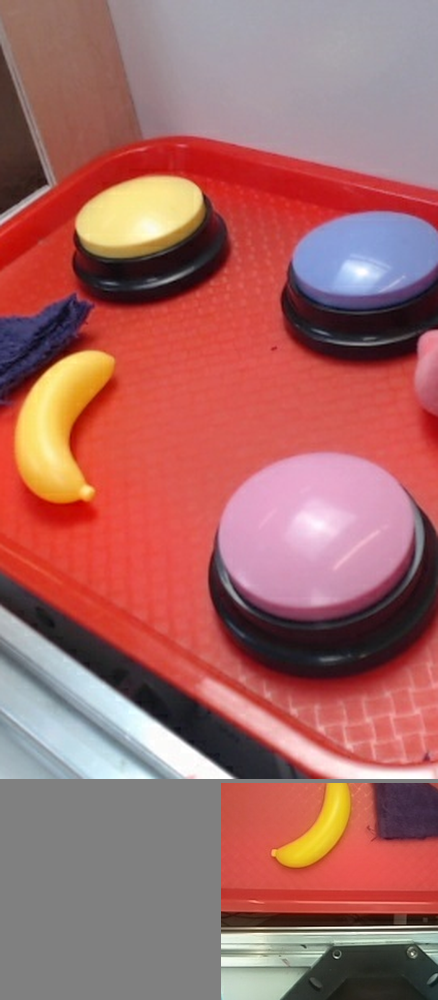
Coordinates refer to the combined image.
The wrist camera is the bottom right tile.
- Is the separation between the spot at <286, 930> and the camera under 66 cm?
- yes
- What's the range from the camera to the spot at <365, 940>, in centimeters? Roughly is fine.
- I'd say 28 cm.
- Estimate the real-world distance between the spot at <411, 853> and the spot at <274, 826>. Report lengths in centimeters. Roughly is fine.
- Around 12 cm, point to point.
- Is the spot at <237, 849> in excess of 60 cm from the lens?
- no
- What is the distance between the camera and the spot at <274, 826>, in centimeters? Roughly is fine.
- 29 cm, roughly.
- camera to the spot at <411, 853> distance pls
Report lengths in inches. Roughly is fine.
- 11 in from the camera.
